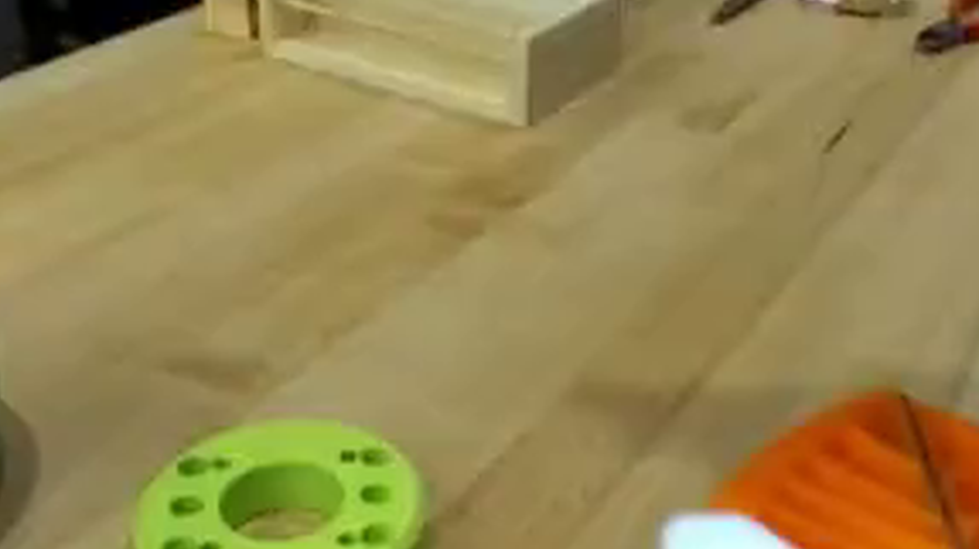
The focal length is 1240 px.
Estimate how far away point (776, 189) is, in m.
0.634
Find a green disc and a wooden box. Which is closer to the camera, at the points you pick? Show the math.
Green disc: at (278, 540), depth ≈ 39.4 cm
Wooden box: at (472, 28), depth ≈ 67.5 cm
Comparison: 39.4 < 67.5
Closer: green disc
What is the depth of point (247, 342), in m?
0.492
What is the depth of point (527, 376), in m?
0.484
